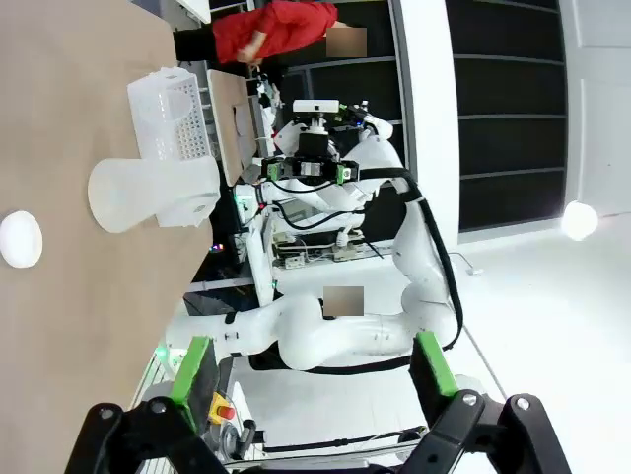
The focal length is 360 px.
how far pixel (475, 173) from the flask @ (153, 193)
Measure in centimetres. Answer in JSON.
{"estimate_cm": 510.1}
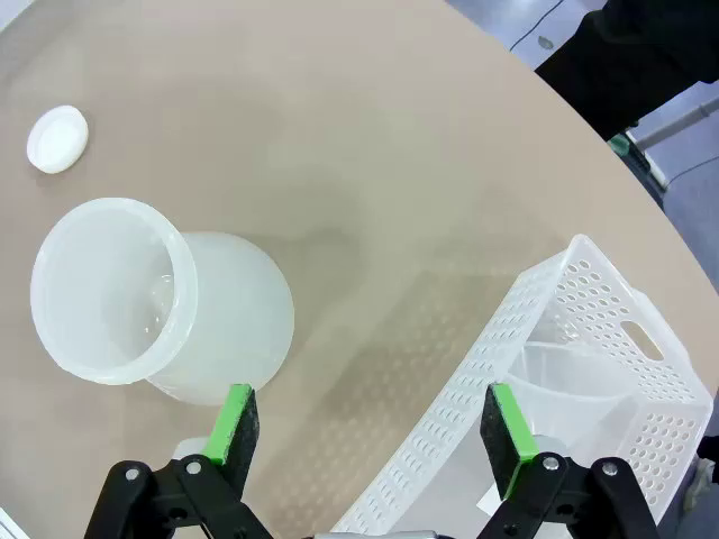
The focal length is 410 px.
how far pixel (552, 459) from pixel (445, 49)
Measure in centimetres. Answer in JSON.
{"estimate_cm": 32.1}
